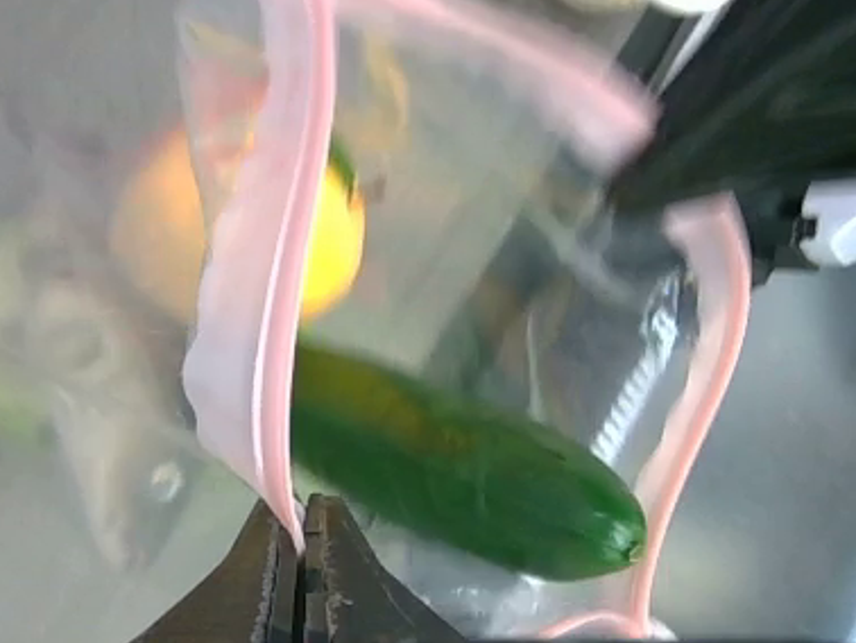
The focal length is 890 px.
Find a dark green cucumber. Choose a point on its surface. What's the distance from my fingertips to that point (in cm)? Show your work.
Where the fingertips would meet: at (303, 499), depth ≈ 14.9 cm
Dark green cucumber: at (485, 481), depth ≈ 21.0 cm
Forward = object depth - fingertip depth = 21.0 - 14.9 = 6.1 cm
Right of the fingertips ≈ 4.2 cm
Down from the fingertips ≈ 0.3 cm
Straight-line distance = sqrt(forward^2 + right^2 + down^2) = sqrt(6.1^2 + 4.2^2 + 0.3^2) = 7.4 cm
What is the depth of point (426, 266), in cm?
52.6
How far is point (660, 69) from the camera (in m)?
0.644
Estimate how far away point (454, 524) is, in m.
0.213
